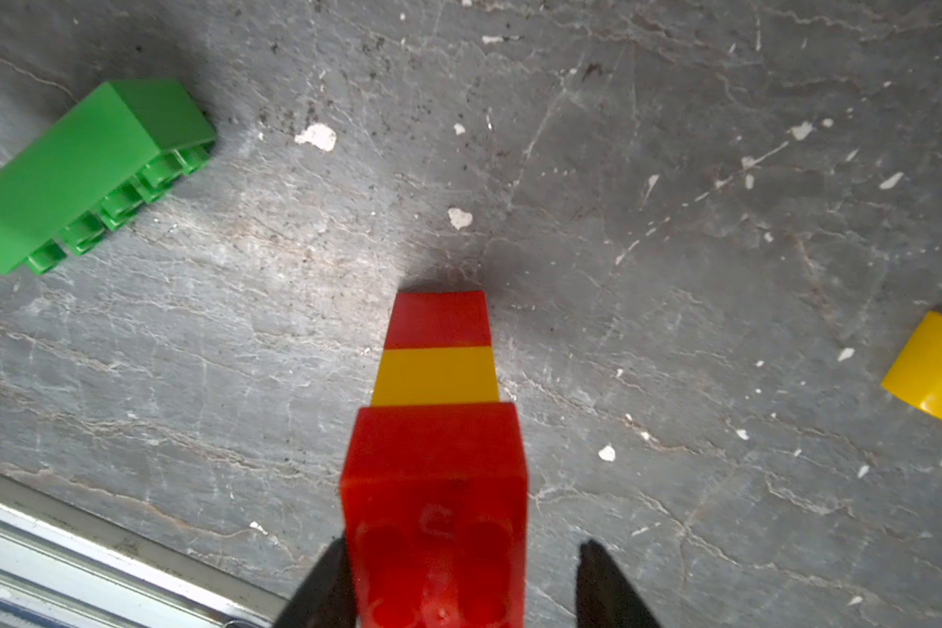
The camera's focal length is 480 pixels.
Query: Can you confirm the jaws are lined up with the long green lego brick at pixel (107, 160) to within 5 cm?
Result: nope
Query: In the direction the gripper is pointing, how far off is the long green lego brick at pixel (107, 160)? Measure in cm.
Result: about 6.2 cm
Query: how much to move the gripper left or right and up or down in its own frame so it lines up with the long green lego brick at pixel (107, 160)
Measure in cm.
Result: 9.6 cm to the left and 6.1 cm up
